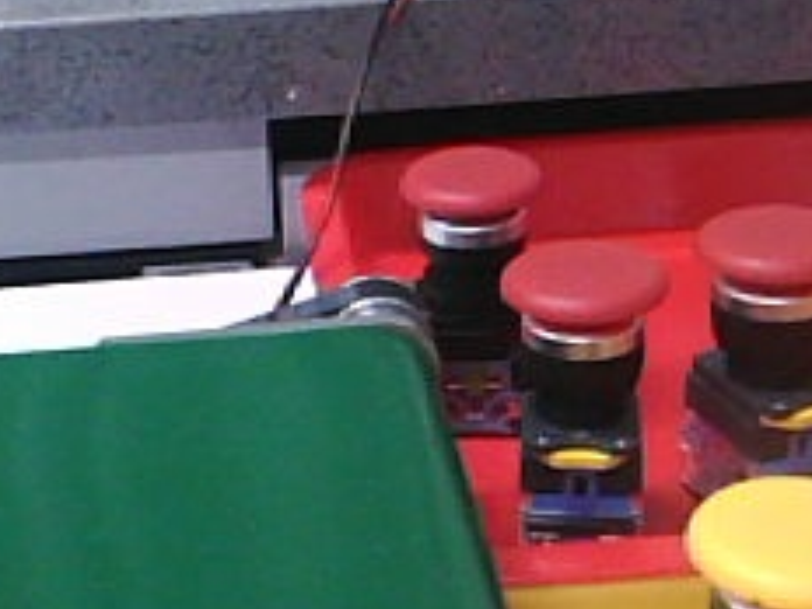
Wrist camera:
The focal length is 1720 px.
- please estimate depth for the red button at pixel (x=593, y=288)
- 39.3 cm
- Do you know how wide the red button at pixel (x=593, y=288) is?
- 3.7 cm
